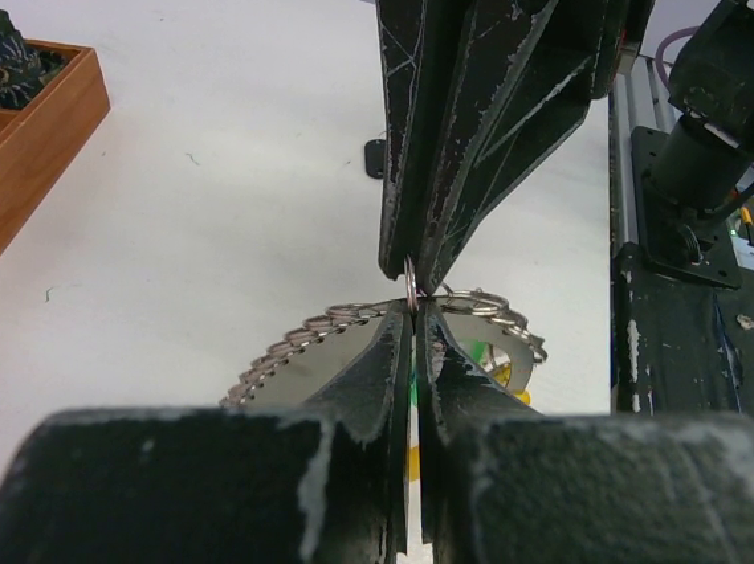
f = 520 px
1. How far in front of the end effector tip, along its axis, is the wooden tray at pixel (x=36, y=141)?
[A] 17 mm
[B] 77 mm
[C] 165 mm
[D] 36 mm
C
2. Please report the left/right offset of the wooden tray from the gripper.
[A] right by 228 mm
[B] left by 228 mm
B
